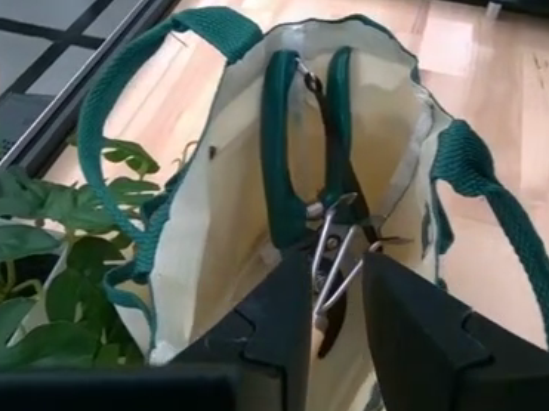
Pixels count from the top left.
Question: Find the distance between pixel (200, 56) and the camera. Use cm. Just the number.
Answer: 43.9

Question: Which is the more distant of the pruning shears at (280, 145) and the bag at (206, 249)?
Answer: pruning shears

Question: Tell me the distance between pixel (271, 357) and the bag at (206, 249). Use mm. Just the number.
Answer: 109

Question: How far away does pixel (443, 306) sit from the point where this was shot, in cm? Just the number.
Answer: 7.5

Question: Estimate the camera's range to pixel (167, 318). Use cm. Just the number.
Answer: 14.6

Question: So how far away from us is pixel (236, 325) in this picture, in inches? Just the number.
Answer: 2.8

